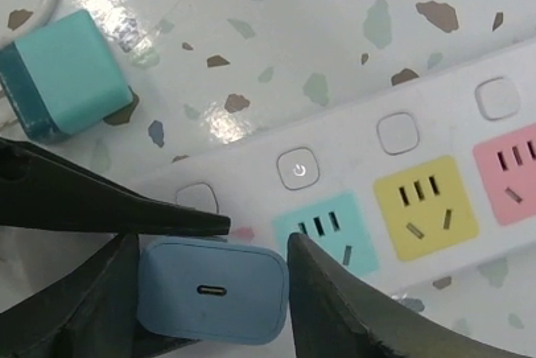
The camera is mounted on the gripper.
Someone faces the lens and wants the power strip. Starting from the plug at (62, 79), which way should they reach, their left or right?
left
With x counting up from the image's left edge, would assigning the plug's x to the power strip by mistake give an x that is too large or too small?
too small
